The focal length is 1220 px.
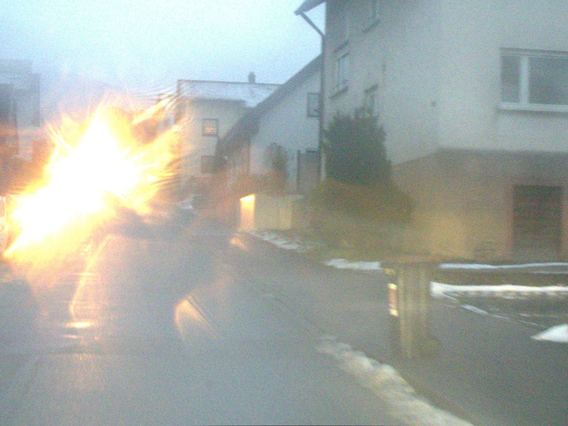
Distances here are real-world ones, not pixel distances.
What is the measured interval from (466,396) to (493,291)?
1041 cm

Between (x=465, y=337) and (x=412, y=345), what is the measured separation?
2.65 metres

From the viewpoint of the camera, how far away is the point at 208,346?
12.9 meters

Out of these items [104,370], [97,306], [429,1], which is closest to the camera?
[104,370]

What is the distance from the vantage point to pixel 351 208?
88.1 feet

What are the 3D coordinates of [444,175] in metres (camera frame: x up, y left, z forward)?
(0.80, -3.49, 26.49)

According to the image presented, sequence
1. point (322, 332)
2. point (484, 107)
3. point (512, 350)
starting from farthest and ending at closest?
point (484, 107) → point (322, 332) → point (512, 350)

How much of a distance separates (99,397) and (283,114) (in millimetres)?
51482

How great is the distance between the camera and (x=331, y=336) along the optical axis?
46.3 feet

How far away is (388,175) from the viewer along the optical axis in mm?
26984

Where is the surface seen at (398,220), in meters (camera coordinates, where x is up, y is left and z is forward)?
(-0.16, -2.54, 26.86)

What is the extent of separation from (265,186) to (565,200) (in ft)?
85.4

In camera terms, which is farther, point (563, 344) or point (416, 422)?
point (563, 344)

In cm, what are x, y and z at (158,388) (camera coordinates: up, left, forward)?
(-143, 103, 1000)

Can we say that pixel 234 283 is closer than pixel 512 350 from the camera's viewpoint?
No

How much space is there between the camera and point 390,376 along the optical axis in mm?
10160

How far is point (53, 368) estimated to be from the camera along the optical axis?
11198mm

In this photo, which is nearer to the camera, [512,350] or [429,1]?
[512,350]

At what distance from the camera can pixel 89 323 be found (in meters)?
15.2

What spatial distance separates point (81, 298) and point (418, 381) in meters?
9.18

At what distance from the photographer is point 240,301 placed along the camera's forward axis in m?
18.3

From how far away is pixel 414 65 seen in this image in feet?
96.8

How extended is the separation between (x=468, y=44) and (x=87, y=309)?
516 inches
